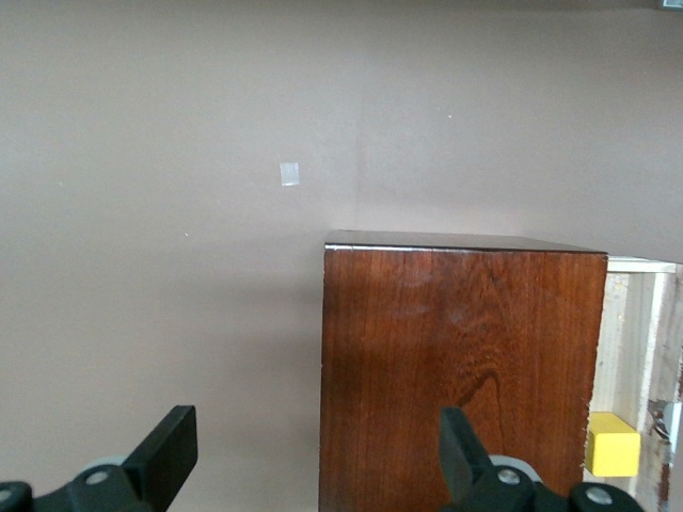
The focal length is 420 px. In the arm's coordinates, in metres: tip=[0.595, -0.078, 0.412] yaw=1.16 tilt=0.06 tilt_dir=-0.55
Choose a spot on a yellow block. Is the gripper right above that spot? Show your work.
Yellow block: at (613, 450)
Going straight down, the gripper lands at: (335, 295)
Offset right in the image ≈ 0.289 m
Offset up in the image ≈ -0.186 m
Image right, in the arm's axes = (cos(yaw), sin(yaw)) = (cos(1.16), sin(1.16)) = (0.399, 0.917)
Image up, in the arm's axes = (-sin(yaw), cos(yaw)) = (-0.917, 0.399)
Move = offset right × image right + offset up × image up = 0.289 × (0.399, 0.917) + (-0.186) × (-0.917, 0.399) = (0.286, 0.191) m
Goal = tip + move = (0.595, -0.078) + (0.286, 0.191) = (0.881, 0.113) m
Distance to move = √(0.286² + 0.191²) = 0.344 m
Lined up (within 0.02 m)? 0.344 ≥ 0.02, so no
